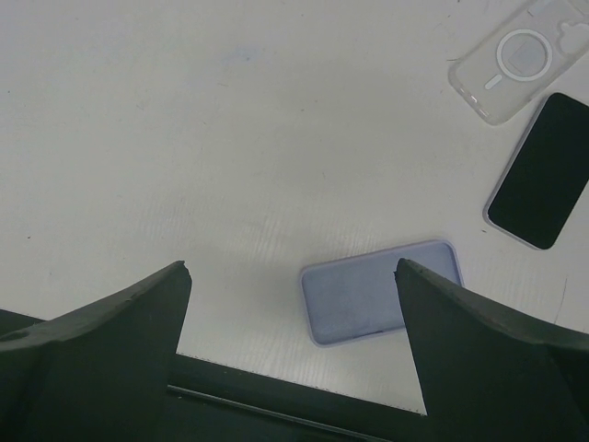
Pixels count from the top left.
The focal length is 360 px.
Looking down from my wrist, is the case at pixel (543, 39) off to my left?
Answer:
No
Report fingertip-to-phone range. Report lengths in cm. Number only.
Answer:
30.8
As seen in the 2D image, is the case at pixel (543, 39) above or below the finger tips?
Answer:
Above
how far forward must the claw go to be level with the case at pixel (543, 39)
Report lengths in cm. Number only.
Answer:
29.3
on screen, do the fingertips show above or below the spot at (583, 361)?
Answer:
Above
